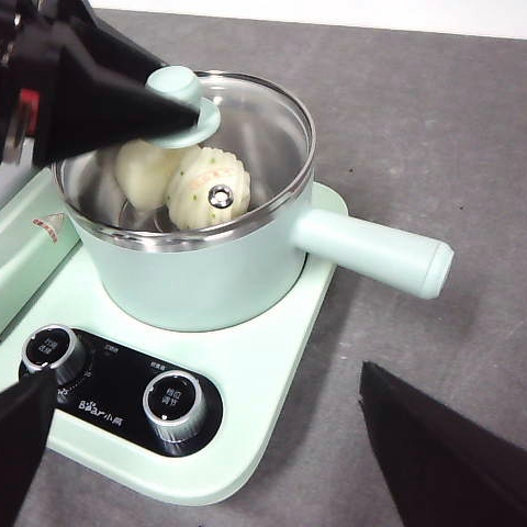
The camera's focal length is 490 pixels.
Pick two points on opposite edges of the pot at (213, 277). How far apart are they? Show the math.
Physical span ≈ 16.0 cm
Opposite edges: (233, 74), (267, 308)
Apparent span = √((267 - 233)² + (308 - 74)²) = 236 px
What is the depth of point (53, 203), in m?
0.36
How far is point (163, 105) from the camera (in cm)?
25.5
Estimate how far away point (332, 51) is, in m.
0.65
